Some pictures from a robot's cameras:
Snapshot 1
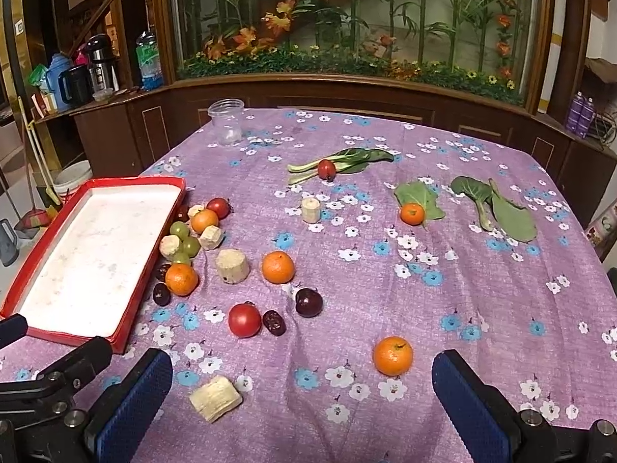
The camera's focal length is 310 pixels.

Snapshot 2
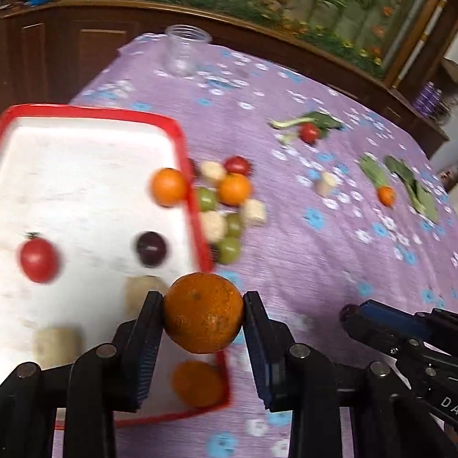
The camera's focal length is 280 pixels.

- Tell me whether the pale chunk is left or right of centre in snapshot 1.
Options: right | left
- left
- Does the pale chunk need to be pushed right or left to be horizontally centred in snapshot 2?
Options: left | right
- left
